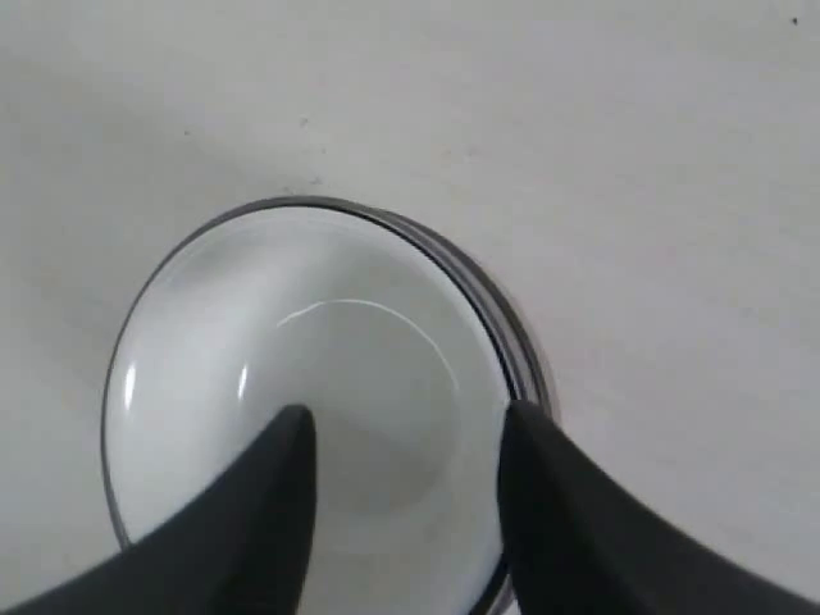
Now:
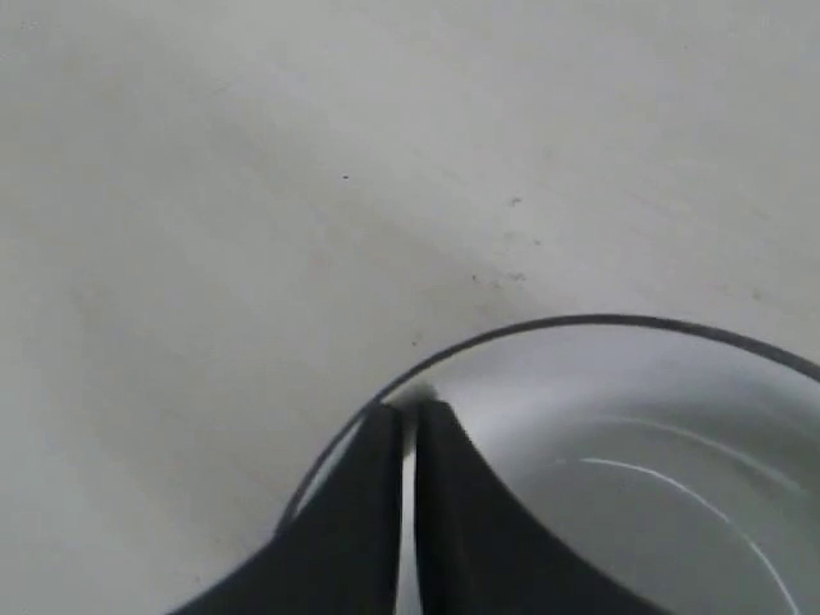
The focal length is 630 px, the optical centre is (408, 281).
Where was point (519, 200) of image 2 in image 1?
[302, 125]
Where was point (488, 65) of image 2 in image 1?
[265, 19]
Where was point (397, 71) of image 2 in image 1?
[203, 40]
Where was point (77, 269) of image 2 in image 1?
[20, 258]
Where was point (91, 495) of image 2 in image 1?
[68, 414]
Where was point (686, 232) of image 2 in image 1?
[414, 120]
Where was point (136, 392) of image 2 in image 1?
[79, 337]
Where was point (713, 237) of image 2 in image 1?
[432, 120]
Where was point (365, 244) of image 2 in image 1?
[205, 187]
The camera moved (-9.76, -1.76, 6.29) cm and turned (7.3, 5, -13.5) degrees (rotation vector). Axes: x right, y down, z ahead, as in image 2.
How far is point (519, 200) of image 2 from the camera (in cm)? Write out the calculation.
Same point in image 1: (302, 125)
Lens distortion: small
Corrected for the turn = (302, 125) rotated by (-7.3, -5, 13.5) degrees = (278, 179)
Disparity in x = 278 − 519 = -241 px
Pixels from centre = 278 − 408 = -130 px
Depth = (focal length × move right − pixels from centre × move ahead) / disparity = (630 × (-9.76) − (-130) × 6.29) / (-241) = (-6148.8 − (-817.7)) / (-241) = -5331.1 / (-241) = 22.1 cm
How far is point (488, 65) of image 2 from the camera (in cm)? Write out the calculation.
Same point in image 1: (265, 19)
Lens distortion: small
Corrected for the turn = (265, 19) rotated by (-7.3, -5, 13.5) degrees = (269, 73)
Disparity in x = 269 − 488 = -219 px
Pixels from centre = 269 − 408 = -139 px
Depth = (focal length × move right − pixels from centre × move ahead) / disparity = (630 × (-9.76) − (-139) × 6.29) / (-219) = (-6148.8 − (-874.31)) / (-219) = -5274.49 / (-219) = 24.1 cm
